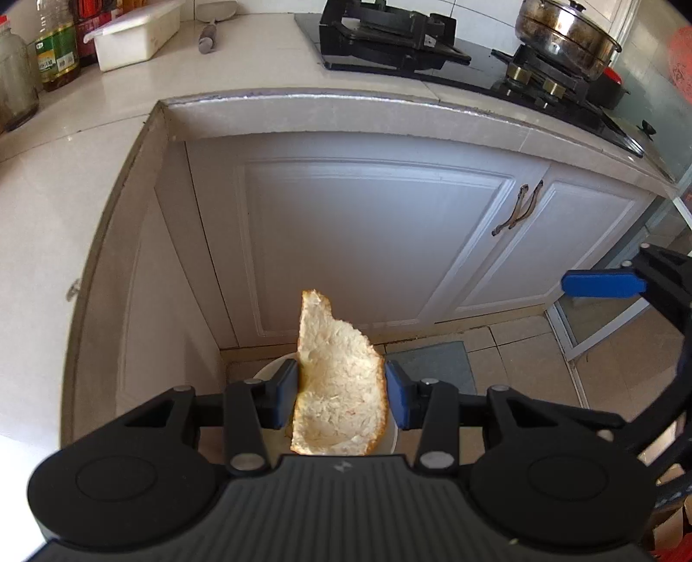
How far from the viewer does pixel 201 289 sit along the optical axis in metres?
0.61

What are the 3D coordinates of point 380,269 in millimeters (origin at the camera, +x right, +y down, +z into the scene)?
(78, -44, 665)

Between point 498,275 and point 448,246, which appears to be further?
point 498,275

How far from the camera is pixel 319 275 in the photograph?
645mm

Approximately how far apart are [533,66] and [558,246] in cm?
48.9

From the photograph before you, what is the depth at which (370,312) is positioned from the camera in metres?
0.83

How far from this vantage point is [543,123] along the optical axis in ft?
1.18

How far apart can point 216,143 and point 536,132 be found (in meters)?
0.43

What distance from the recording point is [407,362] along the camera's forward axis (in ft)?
3.38

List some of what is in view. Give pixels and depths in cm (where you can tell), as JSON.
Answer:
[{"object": "white bin", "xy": [268, 368]}, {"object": "steel pot", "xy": [562, 34]}, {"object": "hob", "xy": [389, 39], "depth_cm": 39.3}]

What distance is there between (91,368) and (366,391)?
141 millimetres

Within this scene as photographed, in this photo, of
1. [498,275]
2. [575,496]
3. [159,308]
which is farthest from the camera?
[498,275]

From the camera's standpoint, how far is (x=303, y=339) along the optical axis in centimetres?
15.6

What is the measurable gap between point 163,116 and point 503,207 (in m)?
0.57

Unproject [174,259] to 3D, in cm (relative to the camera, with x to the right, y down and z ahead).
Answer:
(-27.9, -5.3, 48.4)

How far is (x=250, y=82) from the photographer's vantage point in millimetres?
267

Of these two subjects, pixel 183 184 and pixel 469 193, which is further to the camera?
pixel 469 193

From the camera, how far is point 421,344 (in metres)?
1.07
